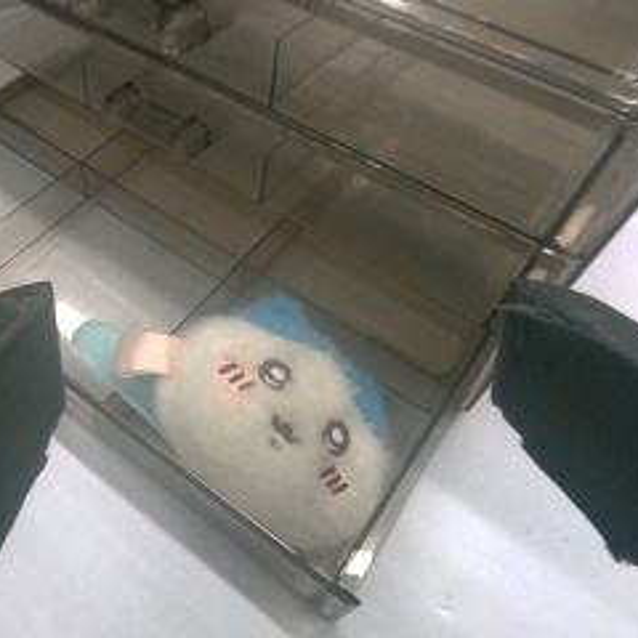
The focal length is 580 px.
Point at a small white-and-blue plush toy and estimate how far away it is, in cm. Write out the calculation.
Pixel: (283, 405)
Edge pixels: (184, 463), (319, 336)
Apparent span = √((319 - 184)² + (463 - 336)²) = 185 px
Actual span ≈ 4.7 cm
Depth = focal length · actual span / apparent span = 580 · 4.7 / 185 = 14.7 cm
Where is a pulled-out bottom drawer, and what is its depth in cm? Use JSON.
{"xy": [9, 251], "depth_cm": 20.4}
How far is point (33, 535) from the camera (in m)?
0.15
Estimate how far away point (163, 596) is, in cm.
14.4
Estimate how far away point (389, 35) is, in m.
0.12
